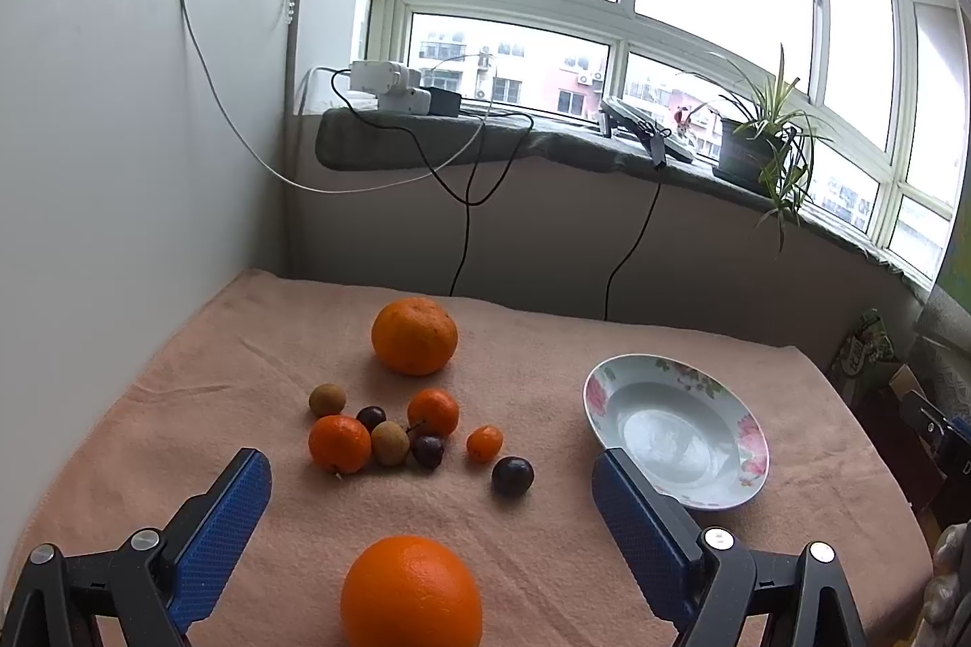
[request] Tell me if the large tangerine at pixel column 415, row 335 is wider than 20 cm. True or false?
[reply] False.
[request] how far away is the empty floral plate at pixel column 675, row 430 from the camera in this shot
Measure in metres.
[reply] 0.310 m.
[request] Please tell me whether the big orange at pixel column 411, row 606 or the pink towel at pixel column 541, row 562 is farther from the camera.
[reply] The pink towel.
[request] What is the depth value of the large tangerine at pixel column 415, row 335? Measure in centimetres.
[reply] 33.1 cm.
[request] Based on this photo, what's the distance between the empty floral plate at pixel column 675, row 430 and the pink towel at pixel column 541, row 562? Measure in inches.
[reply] 7.2 in.
